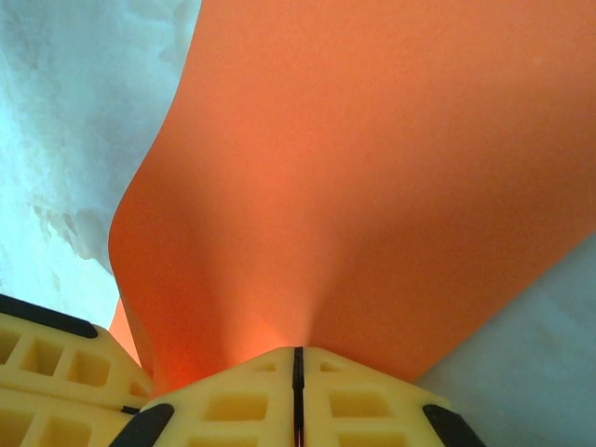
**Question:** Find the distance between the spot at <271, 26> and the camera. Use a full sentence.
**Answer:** Looking through the camera, the spot at <271, 26> is about 83 mm away.

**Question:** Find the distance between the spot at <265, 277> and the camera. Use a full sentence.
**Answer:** Looking through the camera, the spot at <265, 277> is about 102 mm away.

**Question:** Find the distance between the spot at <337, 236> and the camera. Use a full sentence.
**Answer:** Looking through the camera, the spot at <337, 236> is about 86 mm away.

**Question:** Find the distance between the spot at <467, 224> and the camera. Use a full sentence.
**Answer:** Looking through the camera, the spot at <467, 224> is about 68 mm away.

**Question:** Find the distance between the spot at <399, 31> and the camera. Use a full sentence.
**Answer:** Looking through the camera, the spot at <399, 31> is about 67 mm away.

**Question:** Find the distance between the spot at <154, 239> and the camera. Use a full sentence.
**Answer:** Looking through the camera, the spot at <154, 239> is about 133 mm away.

